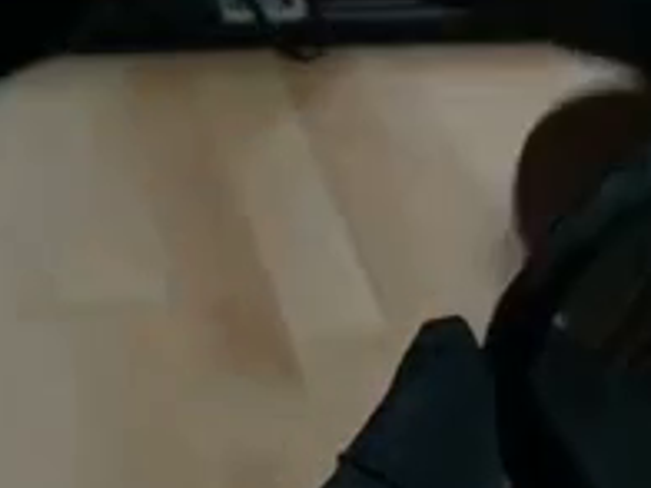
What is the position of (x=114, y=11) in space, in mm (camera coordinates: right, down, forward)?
(-119, -133, 615)

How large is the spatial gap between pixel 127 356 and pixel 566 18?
1.074 feet

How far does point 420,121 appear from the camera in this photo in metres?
0.605

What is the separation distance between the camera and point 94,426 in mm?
421

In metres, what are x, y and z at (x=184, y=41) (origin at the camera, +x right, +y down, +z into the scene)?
(-0.081, -0.118, 0.626)

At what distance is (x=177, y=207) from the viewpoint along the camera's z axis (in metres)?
0.524

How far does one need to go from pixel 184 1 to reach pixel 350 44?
105mm

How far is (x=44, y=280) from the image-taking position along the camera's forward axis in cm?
47.6

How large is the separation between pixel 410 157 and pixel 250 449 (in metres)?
0.215

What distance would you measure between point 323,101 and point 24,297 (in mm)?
217

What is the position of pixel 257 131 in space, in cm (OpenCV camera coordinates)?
(-3.6, -6.1, 58.0)

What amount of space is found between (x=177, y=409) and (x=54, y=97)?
0.734 ft

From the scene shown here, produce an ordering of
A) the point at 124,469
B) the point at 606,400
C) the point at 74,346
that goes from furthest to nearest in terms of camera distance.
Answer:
the point at 74,346 → the point at 124,469 → the point at 606,400

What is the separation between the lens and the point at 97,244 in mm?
497

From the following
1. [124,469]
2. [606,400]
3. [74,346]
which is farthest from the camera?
[74,346]

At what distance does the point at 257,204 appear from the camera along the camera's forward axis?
0.533 m

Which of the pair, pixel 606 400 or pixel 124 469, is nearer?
pixel 606 400

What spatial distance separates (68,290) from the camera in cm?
47.3

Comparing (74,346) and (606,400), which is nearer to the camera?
(606,400)

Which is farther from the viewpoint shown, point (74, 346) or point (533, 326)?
point (74, 346)

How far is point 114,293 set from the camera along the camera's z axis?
474mm

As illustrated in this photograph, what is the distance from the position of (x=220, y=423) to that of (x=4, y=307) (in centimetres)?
10.8

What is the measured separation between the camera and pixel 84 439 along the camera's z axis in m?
0.415
